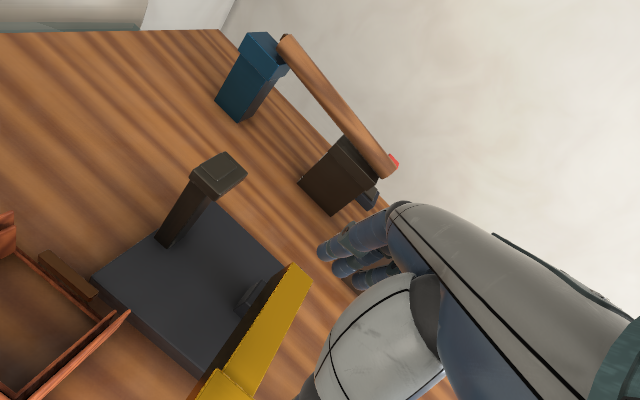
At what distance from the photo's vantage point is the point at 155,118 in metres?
0.439

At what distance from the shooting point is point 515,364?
51 mm

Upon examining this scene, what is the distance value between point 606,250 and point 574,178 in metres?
0.552

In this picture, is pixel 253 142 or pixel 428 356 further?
pixel 253 142

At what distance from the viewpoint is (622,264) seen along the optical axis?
1829 millimetres

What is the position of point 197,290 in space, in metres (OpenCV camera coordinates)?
(-0.132, 0.097, 0.314)

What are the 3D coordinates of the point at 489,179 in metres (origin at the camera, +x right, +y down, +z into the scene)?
(1.078, -0.130, 1.862)

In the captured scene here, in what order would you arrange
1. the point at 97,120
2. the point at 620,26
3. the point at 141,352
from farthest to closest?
the point at 620,26, the point at 97,120, the point at 141,352

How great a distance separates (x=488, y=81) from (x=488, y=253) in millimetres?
1898

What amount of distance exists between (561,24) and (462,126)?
0.616 m

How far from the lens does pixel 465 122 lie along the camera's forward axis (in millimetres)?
1752

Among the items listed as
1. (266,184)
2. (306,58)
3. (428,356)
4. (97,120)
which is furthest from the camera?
(266,184)

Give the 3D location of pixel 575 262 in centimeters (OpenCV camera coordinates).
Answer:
(167.9, 41.1, 192.5)

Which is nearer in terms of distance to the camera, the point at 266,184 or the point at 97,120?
the point at 97,120

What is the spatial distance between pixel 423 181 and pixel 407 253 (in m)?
2.048

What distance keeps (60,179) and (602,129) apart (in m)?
2.177

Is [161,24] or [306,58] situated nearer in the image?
[306,58]

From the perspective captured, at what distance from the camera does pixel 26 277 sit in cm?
25.6

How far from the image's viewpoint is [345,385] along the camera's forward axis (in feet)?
0.261

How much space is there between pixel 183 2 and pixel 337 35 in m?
0.859

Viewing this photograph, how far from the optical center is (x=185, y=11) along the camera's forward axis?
5.302ft

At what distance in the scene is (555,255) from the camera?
6.393ft

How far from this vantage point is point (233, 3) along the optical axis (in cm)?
189.1
